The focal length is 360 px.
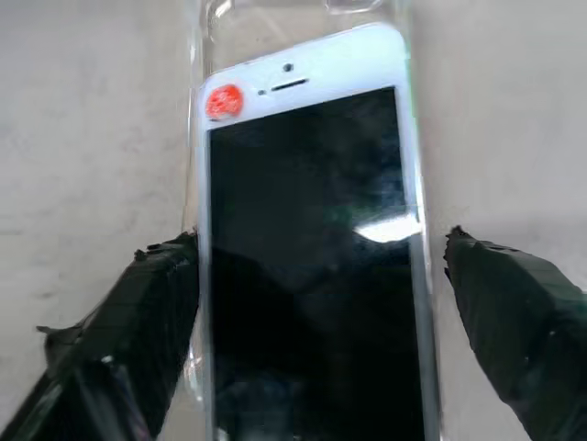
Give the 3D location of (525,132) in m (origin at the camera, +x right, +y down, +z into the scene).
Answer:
(0.067, -0.025, 0.102)

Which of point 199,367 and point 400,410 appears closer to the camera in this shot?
point 400,410

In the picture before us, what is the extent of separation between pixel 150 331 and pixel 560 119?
0.388 ft

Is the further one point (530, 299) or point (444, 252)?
point (444, 252)

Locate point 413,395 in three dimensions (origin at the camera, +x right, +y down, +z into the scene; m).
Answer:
(0.028, 0.039, 0.081)

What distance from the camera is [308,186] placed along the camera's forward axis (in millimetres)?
94

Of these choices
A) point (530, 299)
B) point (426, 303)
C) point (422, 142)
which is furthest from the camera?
point (422, 142)

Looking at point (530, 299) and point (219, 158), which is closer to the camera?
point (530, 299)

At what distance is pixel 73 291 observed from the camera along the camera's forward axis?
0.344 ft

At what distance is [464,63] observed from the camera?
103 millimetres

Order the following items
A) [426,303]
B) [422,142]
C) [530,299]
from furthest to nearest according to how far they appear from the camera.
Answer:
1. [422,142]
2. [426,303]
3. [530,299]

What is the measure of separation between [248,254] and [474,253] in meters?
0.05

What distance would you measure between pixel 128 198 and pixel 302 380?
0.229 feet

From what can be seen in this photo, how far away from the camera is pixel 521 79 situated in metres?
0.10

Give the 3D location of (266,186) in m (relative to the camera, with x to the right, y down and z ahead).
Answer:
(-0.006, -0.009, 0.097)

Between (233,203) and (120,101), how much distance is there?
47 millimetres

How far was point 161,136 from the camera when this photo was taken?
0.350ft

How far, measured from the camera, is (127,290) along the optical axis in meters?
0.07

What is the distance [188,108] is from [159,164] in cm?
1.9

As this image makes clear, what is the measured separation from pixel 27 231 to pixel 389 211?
10.3 centimetres

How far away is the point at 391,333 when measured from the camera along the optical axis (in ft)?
0.28

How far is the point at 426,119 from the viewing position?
0.342 ft

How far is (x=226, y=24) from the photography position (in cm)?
10.9
